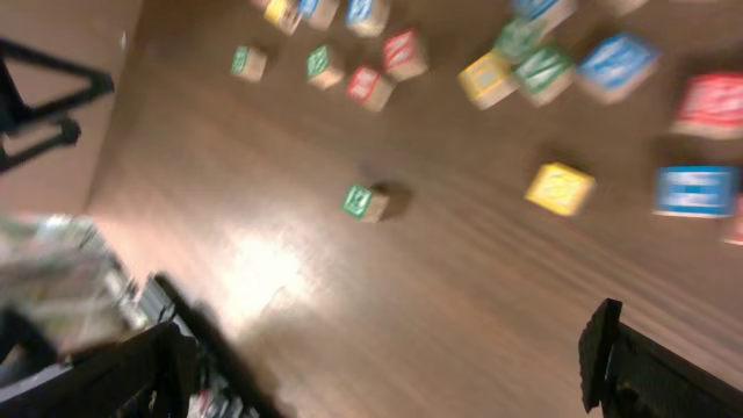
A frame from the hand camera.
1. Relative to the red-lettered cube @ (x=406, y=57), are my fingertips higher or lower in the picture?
lower
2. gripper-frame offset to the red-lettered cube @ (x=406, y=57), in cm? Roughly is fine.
right: 4 cm / up: 5 cm / forward: 32 cm
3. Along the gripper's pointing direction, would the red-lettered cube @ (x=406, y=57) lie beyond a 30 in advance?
no
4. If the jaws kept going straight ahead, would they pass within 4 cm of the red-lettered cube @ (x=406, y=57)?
no
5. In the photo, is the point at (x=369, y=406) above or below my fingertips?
below
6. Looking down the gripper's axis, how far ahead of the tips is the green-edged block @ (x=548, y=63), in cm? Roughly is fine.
24 cm
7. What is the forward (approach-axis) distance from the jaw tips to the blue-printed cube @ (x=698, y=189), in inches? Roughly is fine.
6 in
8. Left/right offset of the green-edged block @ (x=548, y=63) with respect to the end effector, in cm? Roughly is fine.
right: 14 cm
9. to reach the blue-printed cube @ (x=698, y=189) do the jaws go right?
yes
